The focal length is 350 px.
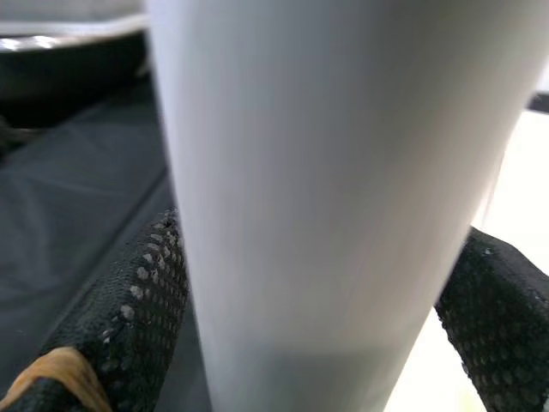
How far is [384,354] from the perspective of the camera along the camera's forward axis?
6.8 centimetres

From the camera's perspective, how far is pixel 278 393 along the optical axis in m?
0.07

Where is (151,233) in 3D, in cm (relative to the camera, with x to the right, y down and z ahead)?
(-2.6, 0.6, 7.2)

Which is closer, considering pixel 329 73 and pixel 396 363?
pixel 329 73

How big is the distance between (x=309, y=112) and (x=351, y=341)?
40mm

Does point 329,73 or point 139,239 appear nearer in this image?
point 329,73

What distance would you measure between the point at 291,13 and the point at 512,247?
0.06 meters

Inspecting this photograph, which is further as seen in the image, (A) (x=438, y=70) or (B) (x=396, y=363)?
(B) (x=396, y=363)

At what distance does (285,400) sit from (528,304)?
0.155ft

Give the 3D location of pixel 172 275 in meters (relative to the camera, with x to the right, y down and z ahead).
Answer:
(-0.021, 0.015, 0.070)

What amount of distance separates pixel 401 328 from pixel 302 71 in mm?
52

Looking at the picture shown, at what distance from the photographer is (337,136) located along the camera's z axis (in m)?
0.05

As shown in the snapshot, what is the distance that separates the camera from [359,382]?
0.07 metres

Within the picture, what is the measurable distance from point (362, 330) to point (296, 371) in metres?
0.01

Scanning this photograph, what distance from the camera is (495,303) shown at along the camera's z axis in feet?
0.21

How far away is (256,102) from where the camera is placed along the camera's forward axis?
0.174 ft

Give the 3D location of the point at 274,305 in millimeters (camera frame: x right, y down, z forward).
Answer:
(0, 17, 58)

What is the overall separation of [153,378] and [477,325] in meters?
0.06

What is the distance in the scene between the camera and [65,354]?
0.166 ft

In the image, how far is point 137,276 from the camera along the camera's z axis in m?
0.06

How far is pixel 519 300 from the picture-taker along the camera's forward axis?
61mm
